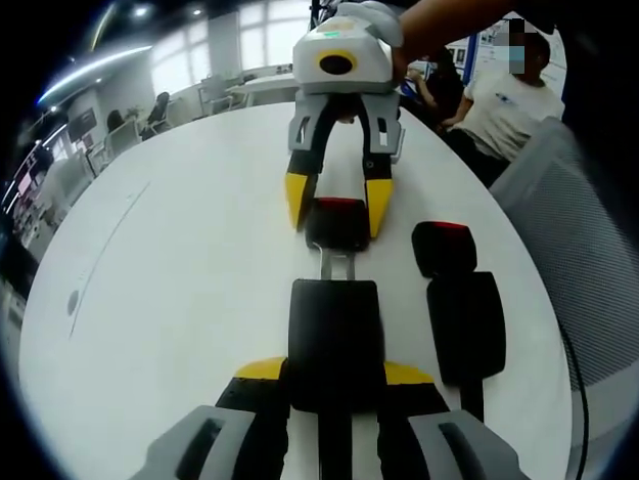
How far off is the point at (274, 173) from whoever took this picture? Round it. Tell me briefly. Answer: The camera is 11 inches from the point at (274, 173).
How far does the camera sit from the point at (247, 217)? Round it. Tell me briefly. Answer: 8 inches or so.
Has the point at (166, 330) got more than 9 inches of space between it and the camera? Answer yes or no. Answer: No
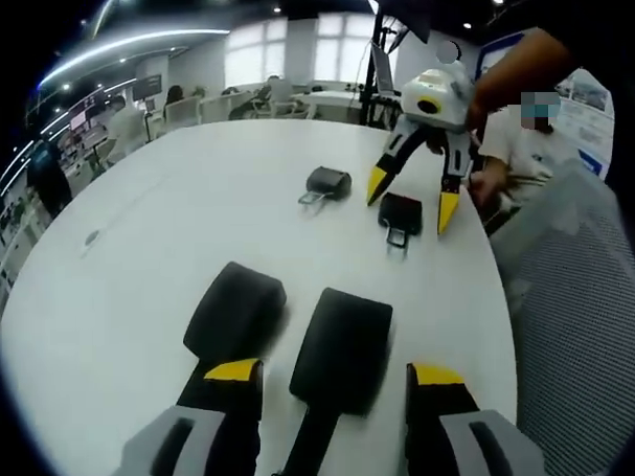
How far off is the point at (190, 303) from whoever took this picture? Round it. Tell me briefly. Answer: The camera is 7 inches from the point at (190, 303).
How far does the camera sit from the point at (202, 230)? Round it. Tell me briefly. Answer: 9 inches or so.
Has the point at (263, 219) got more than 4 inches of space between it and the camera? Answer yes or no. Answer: Yes
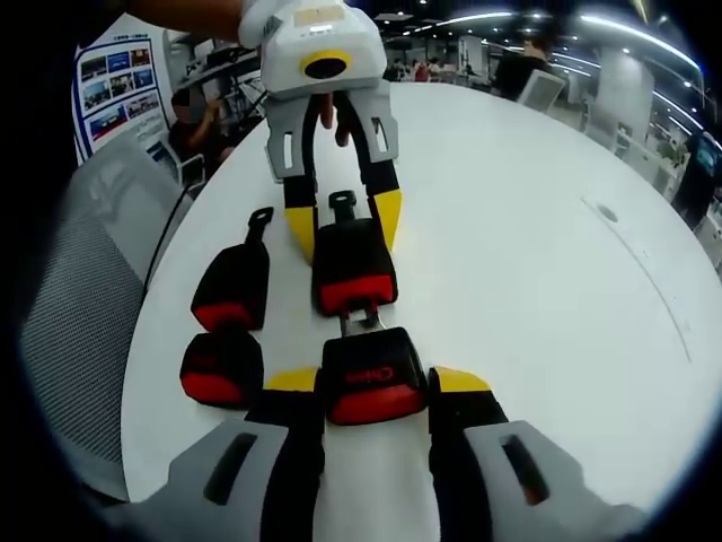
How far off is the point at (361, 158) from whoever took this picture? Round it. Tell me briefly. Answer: The camera is 6 inches from the point at (361, 158).
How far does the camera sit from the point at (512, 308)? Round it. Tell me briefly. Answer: 6 inches or so.
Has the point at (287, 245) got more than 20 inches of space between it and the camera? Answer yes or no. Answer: No
